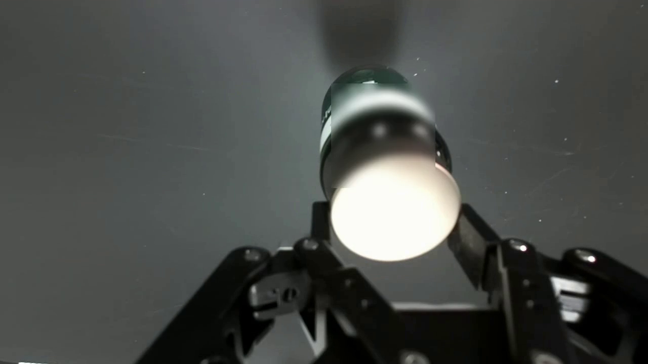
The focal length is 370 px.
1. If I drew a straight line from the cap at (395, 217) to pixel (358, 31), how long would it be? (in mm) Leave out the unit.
207
